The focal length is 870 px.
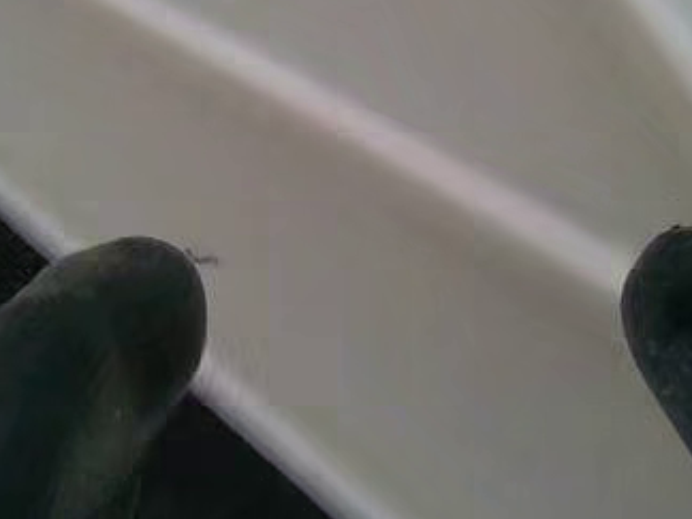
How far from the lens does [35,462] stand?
0.203 ft

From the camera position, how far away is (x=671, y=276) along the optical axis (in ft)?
0.292

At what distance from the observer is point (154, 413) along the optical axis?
0.088 m

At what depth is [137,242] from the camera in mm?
100

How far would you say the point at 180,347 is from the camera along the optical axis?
94 millimetres

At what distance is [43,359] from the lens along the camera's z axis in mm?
69

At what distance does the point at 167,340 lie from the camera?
89mm

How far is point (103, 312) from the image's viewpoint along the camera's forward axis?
7.9cm
